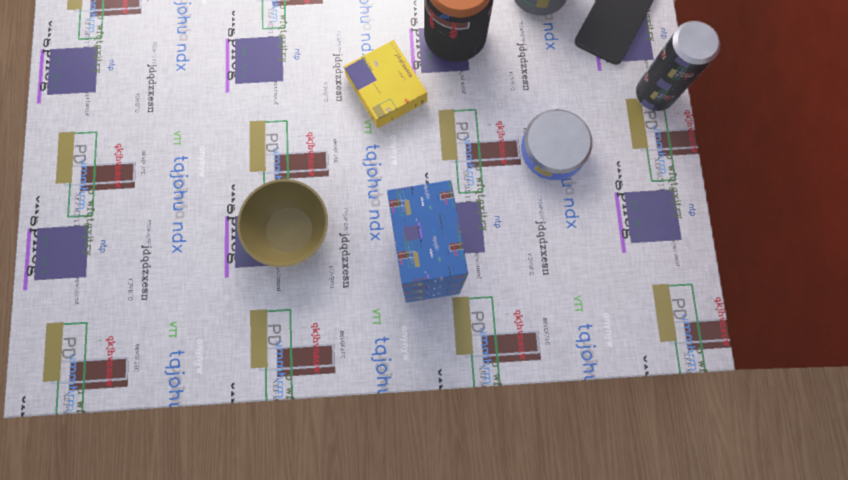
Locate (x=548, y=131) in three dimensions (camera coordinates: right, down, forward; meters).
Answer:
(0.154, -0.134, 0.781)

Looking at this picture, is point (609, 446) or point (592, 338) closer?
point (592, 338)

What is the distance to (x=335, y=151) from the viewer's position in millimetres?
812

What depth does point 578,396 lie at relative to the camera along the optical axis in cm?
155.2

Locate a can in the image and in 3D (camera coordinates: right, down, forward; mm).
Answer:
(678, 65), at (288, -197, 712)

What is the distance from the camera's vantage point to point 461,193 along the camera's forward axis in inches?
31.51

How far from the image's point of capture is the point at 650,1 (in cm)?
85.0

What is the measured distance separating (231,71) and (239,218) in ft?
0.719

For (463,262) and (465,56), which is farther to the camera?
(465,56)

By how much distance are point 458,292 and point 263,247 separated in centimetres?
24.4

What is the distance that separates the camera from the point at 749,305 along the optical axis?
1.275m

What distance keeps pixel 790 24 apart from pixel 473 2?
683 millimetres

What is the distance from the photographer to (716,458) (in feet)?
4.990

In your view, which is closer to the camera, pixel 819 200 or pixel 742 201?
pixel 819 200

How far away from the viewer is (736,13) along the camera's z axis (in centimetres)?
125.6

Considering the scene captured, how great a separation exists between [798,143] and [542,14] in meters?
0.556

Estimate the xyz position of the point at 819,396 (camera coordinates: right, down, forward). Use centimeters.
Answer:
(97.4, 38.6, 155.3)

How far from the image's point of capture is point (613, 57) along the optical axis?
0.832m
